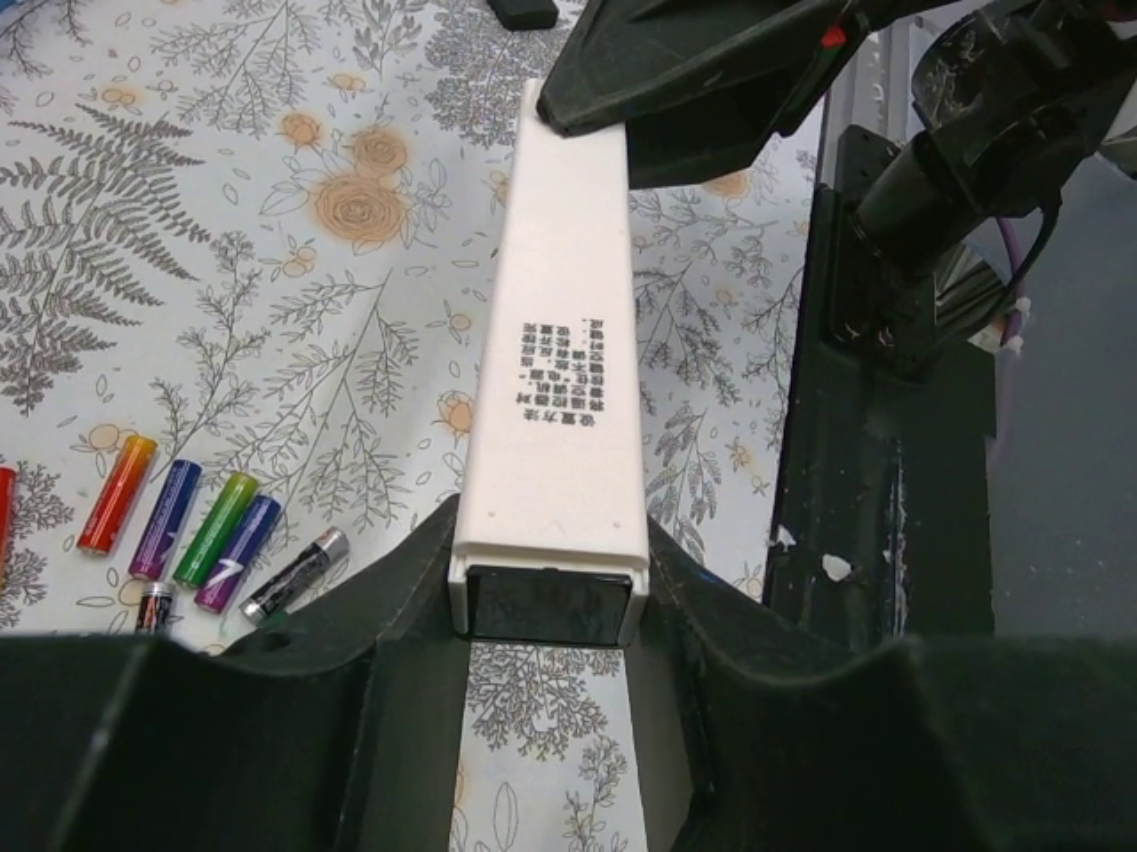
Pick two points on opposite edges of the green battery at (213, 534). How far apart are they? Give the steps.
Real size ≈ 4.2 cm
Edges: (184, 584), (247, 477)
Size in pixels = √((247 - 184)² + (584 - 477)²) = 124 px
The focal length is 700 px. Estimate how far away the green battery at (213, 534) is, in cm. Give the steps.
Depth = focal length · real size / size in pixels = 700 · 4.2 / 124 = 23.7 cm
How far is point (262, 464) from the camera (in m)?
0.267
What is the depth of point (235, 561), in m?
0.240
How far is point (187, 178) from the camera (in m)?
0.314
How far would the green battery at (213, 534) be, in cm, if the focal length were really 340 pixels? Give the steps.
Depth = focal length · real size / size in pixels = 340 · 4.2 / 124 = 11.5 cm
